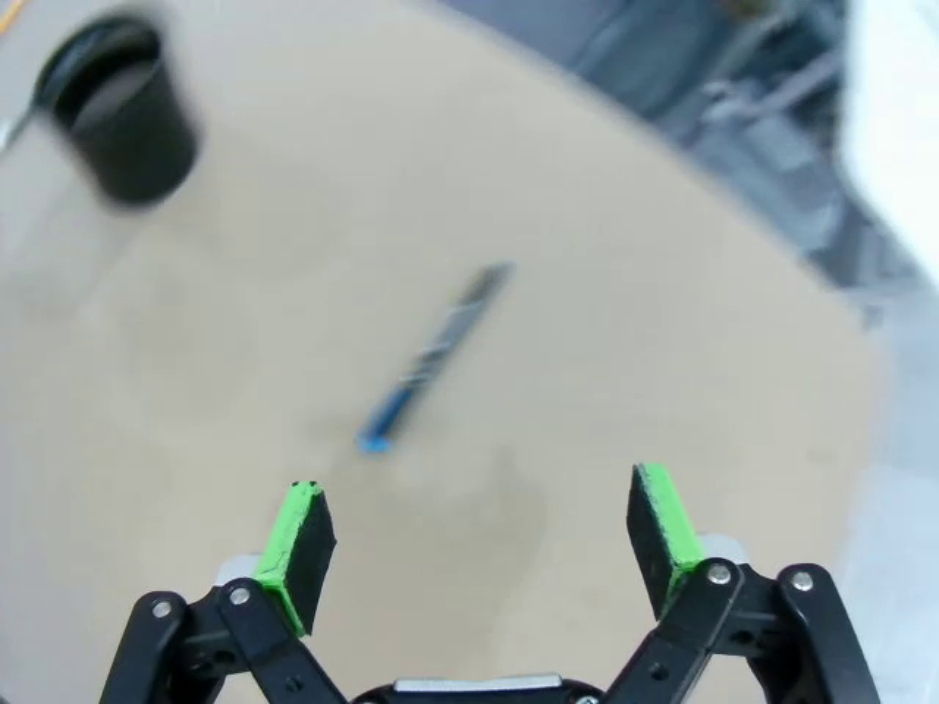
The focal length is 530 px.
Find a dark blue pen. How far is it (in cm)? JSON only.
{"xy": [373, 439], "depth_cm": 29.2}
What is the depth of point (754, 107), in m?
1.493
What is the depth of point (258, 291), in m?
0.295
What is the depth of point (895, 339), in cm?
141.2
